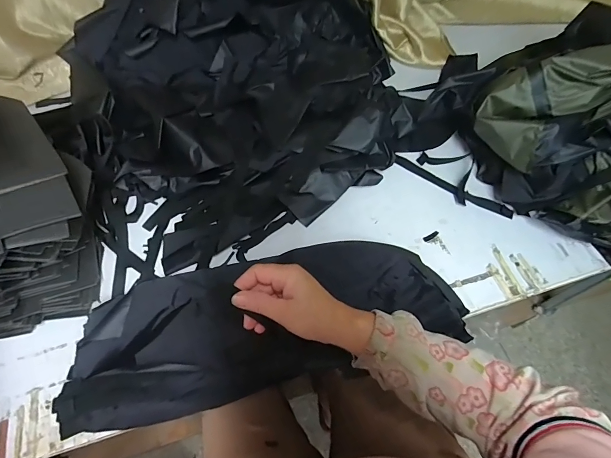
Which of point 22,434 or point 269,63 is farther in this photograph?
point 269,63

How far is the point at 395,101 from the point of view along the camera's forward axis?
755 mm

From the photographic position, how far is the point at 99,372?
1.698 feet

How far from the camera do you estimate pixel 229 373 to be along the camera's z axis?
0.554 m

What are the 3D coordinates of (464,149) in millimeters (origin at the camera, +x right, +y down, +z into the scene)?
(340, -170, 767)

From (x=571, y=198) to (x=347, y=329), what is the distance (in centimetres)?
49.4

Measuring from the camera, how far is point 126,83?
2.291 ft

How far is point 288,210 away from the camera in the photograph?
2.144 feet

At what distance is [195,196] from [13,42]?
0.543 m

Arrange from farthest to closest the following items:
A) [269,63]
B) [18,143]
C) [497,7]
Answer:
[497,7], [269,63], [18,143]

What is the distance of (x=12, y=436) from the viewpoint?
1.615 feet

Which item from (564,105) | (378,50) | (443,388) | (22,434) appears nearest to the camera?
(443,388)

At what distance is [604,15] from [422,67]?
337 mm

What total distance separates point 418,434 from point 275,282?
344mm

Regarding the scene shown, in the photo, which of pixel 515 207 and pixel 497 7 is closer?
pixel 515 207

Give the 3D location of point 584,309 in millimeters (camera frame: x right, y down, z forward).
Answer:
(1043, 301, 1347)

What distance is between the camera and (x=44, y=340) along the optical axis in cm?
55.7

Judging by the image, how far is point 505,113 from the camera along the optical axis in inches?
23.40

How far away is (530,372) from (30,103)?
1.012 meters

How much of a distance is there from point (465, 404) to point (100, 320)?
0.525m

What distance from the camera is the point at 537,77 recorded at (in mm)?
555

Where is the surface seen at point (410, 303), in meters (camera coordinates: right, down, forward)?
(0.158, 0.112, 0.543)

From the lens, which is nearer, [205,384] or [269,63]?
[205,384]
